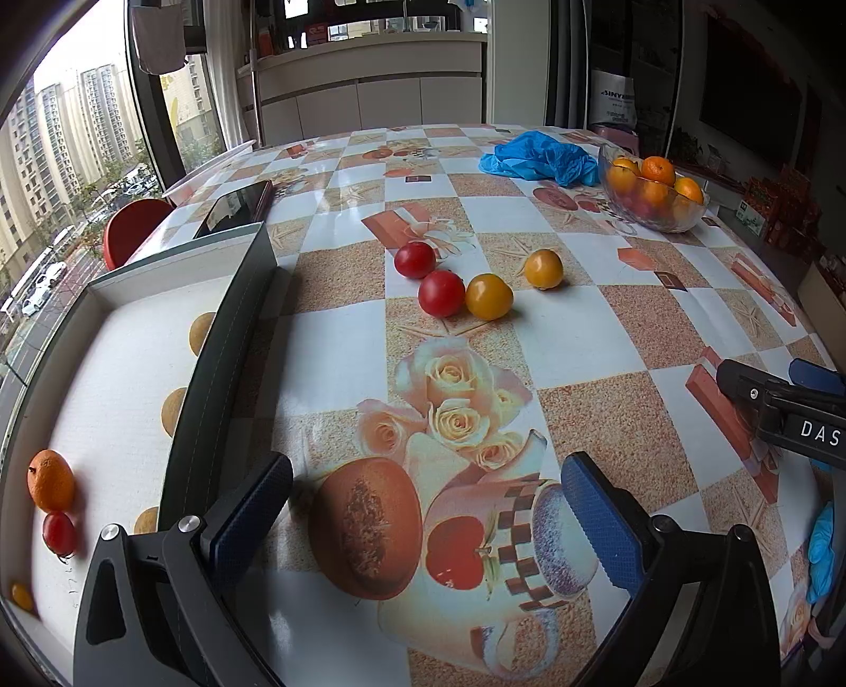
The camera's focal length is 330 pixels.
Rotate this picture by 180°. Which side is the orange at column 656, row 168 on relative to the small red tomato at column 415, row 258, right or left?
left
After a pan to centre the orange at column 656, row 168 that stops halfway, on which side of centre does the orange at column 656, row 168 remain, left or right?
right
To drag a cursor across this photo from the small red tomato at column 415, row 258 to the small yellow fruit at column 544, row 270, which way would you move the mouse, right or left?
right
